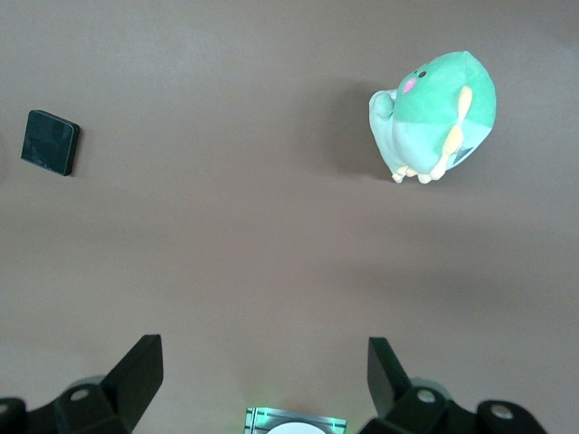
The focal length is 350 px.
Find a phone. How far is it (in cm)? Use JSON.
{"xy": [51, 143], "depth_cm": 54.0}
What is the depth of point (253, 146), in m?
0.54
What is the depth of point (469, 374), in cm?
61.9
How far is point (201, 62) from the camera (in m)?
0.51
